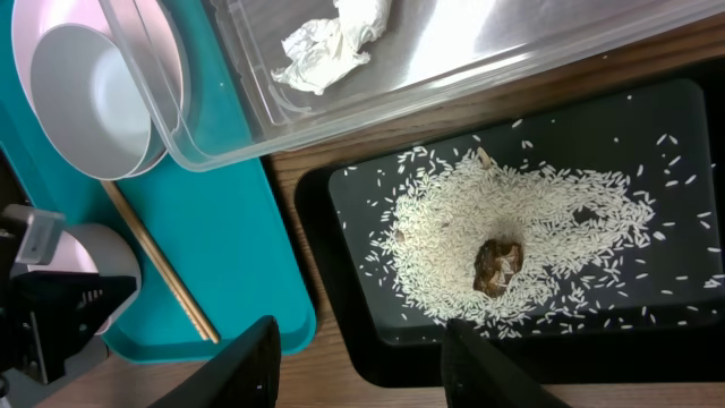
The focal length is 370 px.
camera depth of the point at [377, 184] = 0.288m
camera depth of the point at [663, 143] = 0.222m
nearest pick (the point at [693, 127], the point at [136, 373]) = the point at [693, 127]
